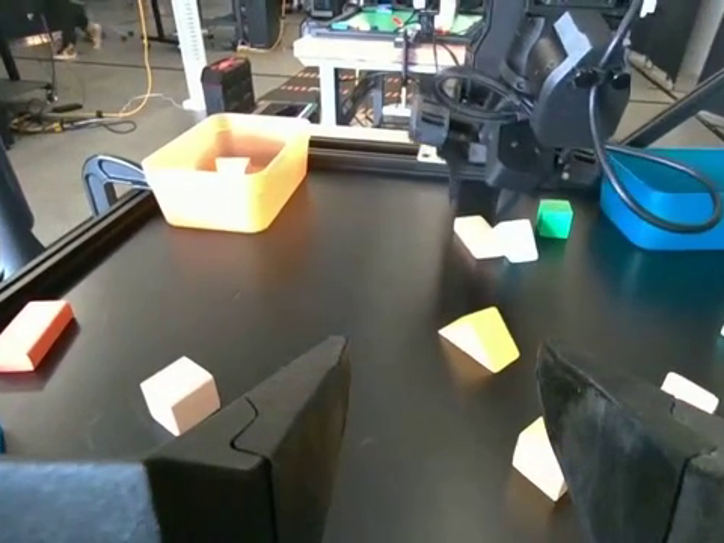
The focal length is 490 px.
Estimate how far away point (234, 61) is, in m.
3.371
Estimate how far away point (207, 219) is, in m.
0.495
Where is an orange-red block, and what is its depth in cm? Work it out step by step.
Location: (17, 352)
Edges: (1, 371), (60, 300)
Span in pixels = √((60 − 1)² + (371 − 300)²) = 92 px
True span ≈ 6.3 cm
Distance from the camera = focal length × true span ÷ span in pixels = 490 × 6.3 ÷ 92 = 33.6 cm
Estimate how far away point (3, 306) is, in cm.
37.2
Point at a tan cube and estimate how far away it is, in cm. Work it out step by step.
Location: (181, 397)
Edges: (152, 414), (212, 375)
Span in pixels = √((212 − 152)² + (414 − 375)²) = 72 px
True span ≈ 4.1 cm
Distance from the camera = focal length × true span ÷ span in pixels = 490 × 4.1 ÷ 72 = 27.9 cm
